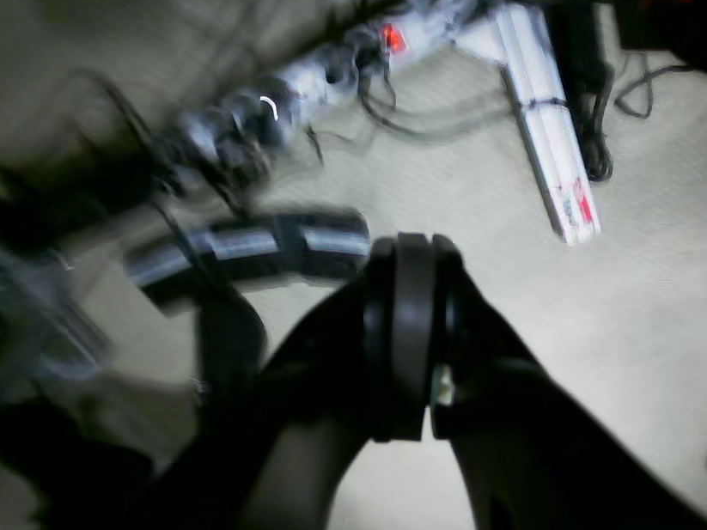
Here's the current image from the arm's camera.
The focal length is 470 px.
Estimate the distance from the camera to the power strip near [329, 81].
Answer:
58.6 centimeters from the camera.
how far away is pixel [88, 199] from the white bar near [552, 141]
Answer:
About 64.5 centimeters, straight-line.
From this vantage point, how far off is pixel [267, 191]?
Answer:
I'd estimate 73.4 centimeters.
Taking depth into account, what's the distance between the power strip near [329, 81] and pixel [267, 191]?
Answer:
Looks like 21.1 centimeters.
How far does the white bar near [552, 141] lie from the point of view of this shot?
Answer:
Maybe 64.2 centimeters.
